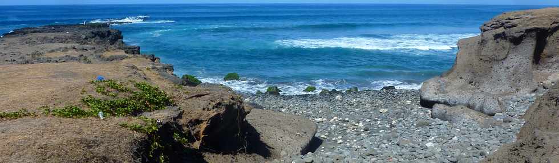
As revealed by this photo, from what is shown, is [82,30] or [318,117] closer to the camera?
[318,117]

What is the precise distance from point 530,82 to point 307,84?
11332 millimetres

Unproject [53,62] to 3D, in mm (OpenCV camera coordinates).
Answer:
(-7272, -616, 15047)

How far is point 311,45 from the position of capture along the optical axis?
128 ft

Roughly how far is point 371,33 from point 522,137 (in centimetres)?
4370

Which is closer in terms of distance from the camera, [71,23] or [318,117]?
[318,117]

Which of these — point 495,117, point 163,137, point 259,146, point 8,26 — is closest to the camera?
point 163,137

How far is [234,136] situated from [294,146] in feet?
5.47

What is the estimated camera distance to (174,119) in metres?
7.83

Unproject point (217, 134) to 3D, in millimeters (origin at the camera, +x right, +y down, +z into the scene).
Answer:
(-1177, 1003, 8875)

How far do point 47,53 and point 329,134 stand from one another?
13.2m

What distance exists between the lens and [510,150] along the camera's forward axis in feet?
20.4

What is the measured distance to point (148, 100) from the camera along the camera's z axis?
8484 millimetres

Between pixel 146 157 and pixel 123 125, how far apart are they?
24.4 inches

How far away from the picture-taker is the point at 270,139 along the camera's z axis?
417 inches

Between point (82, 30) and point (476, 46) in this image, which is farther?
point (82, 30)

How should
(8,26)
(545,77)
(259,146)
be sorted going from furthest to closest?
(8,26)
(545,77)
(259,146)

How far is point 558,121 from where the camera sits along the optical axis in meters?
6.91

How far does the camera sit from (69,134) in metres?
6.35

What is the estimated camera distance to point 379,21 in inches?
2734

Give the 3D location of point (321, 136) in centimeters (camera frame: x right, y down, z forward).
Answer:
(114, 149, 1264)

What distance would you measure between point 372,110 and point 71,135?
35.1ft

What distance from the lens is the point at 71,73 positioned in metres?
10.9
